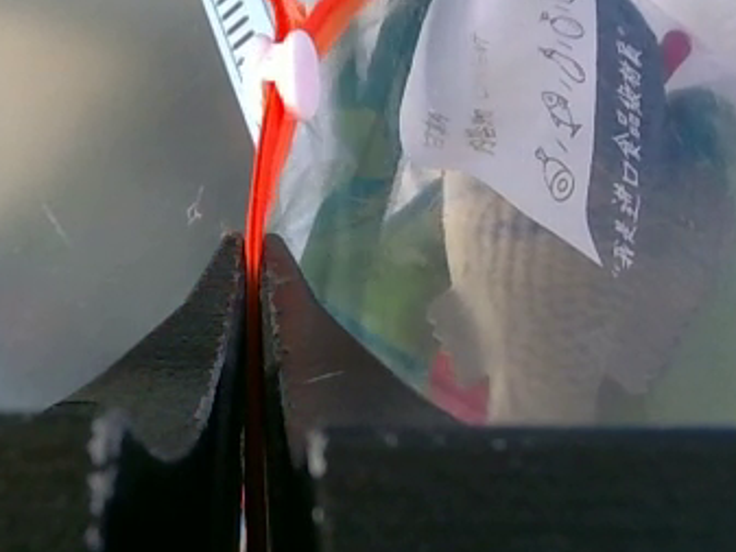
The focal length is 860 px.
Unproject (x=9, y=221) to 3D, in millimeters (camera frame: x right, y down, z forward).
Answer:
(-269, -40, 613)

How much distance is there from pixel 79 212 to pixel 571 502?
0.57 meters

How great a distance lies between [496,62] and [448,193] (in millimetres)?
43

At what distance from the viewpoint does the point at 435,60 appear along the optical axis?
0.671 ft

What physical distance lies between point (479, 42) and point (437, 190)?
0.05 metres

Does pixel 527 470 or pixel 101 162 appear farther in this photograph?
pixel 101 162

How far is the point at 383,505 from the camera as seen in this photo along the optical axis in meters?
0.04

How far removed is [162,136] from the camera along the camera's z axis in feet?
1.71

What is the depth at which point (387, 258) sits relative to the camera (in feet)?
0.59

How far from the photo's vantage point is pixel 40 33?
23.77 inches

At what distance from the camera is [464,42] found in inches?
8.35

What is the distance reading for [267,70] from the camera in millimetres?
158

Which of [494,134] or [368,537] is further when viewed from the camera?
[494,134]

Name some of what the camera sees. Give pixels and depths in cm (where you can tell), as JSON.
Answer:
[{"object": "pale cabbage", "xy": [529, 304], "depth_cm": 19.9}, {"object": "slider", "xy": [295, 75], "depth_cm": 15.8}, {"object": "zipper", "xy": [263, 162]}, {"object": "bag", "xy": [573, 173], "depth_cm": 21.6}]

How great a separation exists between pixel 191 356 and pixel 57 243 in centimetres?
52.1

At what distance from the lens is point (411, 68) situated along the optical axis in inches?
7.85

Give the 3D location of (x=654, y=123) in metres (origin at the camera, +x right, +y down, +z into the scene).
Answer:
(0.080, -0.044, 0.251)

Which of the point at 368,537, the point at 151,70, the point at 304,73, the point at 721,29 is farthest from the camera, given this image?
the point at 151,70
